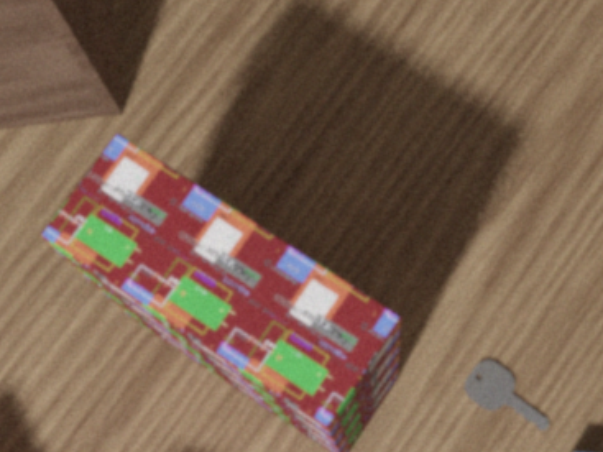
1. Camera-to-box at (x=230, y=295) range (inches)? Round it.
Around 22 inches.
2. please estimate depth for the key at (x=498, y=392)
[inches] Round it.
Around 30 inches.
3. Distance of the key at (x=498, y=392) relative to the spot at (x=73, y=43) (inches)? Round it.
Around 13 inches.
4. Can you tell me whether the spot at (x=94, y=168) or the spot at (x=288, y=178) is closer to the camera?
The spot at (x=94, y=168).
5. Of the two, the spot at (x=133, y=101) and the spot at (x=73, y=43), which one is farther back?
The spot at (x=133, y=101).
